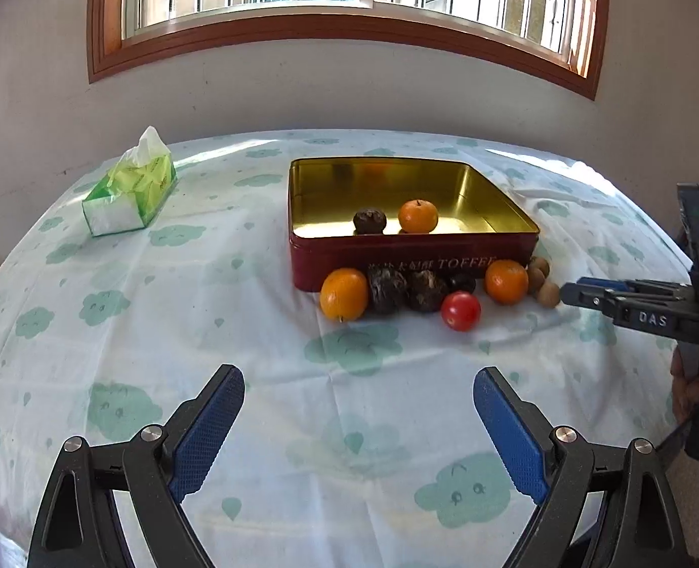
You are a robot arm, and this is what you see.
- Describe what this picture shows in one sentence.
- A gripper faces a table with a cloud-print cloth, where an open red tin holds two round items and more fruit-like items sit in front of it, with a green tissue pack to the left and another gripper at the right.
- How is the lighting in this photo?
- Natural daylight, with bright sunlit patches.
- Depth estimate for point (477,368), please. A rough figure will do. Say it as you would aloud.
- twenty centimetres
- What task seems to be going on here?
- Fruit and similar items seem to be being moved into or out of a tin with grippers.
